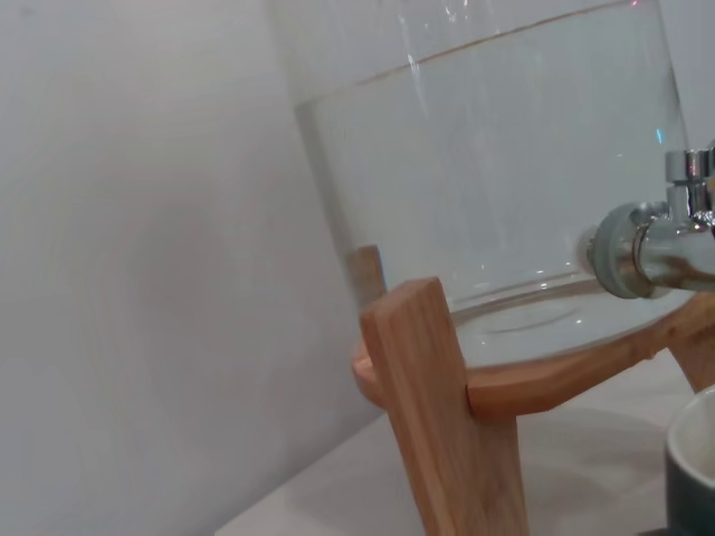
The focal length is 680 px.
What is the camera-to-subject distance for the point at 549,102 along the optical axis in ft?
0.752

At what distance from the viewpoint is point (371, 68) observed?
242 mm

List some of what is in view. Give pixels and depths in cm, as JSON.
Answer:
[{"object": "faucet", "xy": [648, 239], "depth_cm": 22.0}]

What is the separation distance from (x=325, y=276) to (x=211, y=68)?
15.3 cm

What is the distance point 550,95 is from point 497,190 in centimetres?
3.6

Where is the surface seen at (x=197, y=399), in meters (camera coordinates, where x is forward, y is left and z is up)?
(0.407, 0.091, -0.077)

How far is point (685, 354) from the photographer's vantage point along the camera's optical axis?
300 millimetres

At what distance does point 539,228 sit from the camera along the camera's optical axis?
0.246 m

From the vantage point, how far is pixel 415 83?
0.237 meters

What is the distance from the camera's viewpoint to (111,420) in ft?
1.225

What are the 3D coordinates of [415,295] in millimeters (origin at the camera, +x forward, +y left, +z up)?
(226, -22, -8)

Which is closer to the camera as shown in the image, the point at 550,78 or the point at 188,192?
the point at 550,78

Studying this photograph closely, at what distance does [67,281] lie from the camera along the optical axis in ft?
1.171

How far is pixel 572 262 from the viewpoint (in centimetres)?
25.3

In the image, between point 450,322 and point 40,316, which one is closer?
point 450,322

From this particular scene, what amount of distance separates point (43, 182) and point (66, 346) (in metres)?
0.085

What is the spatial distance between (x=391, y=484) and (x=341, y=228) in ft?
0.611

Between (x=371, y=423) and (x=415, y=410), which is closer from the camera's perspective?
(x=415, y=410)
